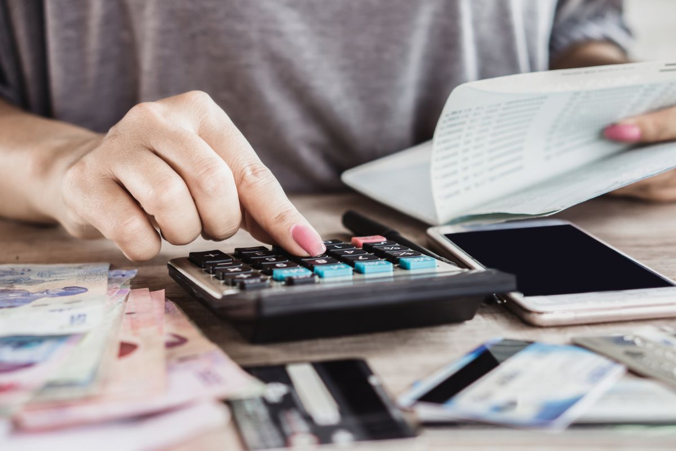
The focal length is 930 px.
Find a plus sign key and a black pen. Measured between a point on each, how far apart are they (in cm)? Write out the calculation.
Plus sign key: pixel (208, 257), depth ≈ 45.4 cm
Black pen: pixel (383, 231), depth ≈ 53.3 cm
Difference across the image ≈ 9.0 cm
Depth difference = 53.3 - 45.4 = 7.9 cm
Total distance = √(difference across the image² + depth difference²) = √(9.0² + 7.9²) = 12.0 cm
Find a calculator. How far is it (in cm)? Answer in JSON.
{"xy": [333, 287], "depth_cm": 38.4}
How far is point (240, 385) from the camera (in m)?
0.34
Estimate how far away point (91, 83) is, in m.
0.75
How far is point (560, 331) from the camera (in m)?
0.41
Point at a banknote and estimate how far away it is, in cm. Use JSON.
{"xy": [180, 371], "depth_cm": 34.9}
